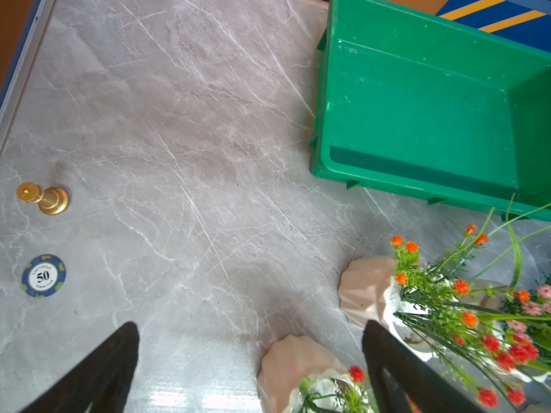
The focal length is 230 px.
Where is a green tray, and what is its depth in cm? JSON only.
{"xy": [442, 122], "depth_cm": 36.7}
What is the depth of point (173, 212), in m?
0.28
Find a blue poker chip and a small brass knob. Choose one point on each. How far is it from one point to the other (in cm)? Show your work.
Blue poker chip: pixel (44, 274), depth: about 24.4 cm
Small brass knob: pixel (51, 198), depth: about 24.2 cm
Gap across the image: about 7.5 cm
Depth gap = 24.4 - 24.2 = 0.2 cm
Distance = sqrt(gap across the image^2 + depth gap^2) = sqrt(7.5^2 + 0.2^2) = 7.5 cm
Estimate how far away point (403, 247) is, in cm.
17.9
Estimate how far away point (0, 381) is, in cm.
22.3
